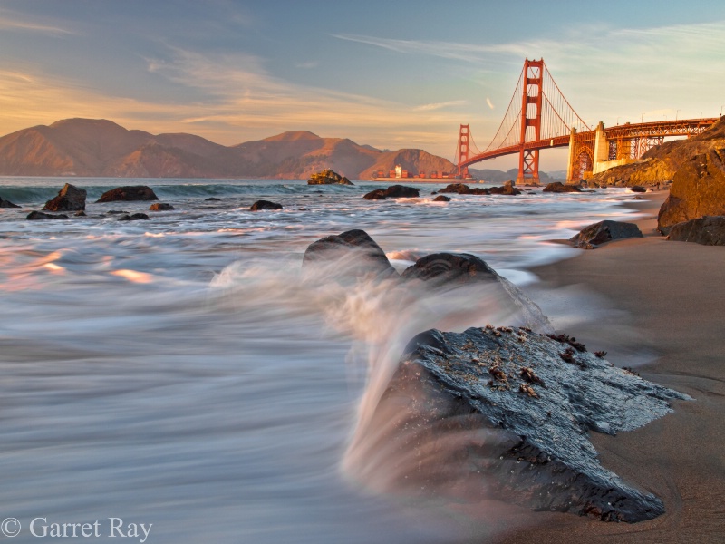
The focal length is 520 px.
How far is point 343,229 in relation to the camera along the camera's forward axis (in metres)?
9.16

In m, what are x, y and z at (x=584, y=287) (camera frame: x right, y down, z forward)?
(1.50, 0.11, 3.54)

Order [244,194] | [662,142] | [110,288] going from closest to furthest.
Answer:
[110,288] < [244,194] < [662,142]

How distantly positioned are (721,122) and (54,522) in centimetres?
5078

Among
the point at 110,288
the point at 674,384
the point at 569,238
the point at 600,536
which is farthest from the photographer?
the point at 569,238

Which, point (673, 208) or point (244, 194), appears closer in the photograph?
point (673, 208)

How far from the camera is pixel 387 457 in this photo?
1.29 meters

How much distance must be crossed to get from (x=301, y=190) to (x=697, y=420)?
32.1 m

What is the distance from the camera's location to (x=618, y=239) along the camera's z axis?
5.91 meters

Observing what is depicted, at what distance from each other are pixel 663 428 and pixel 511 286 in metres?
1.25

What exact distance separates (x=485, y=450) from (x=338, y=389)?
0.98 m

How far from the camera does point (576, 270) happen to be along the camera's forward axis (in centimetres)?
426

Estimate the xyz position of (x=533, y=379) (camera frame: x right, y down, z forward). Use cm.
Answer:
(46, 29, 140)

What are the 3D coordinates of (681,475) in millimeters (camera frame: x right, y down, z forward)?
(734, 468, 1202)

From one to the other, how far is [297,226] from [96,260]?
4490 mm

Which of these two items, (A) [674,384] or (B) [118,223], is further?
(B) [118,223]

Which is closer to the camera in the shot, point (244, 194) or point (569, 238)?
point (569, 238)

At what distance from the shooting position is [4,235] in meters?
8.04

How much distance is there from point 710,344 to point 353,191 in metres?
31.1

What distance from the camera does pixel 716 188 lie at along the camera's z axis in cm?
626

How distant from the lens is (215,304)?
3670mm

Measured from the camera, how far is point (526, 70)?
6122 cm

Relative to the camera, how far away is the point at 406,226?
32.6ft
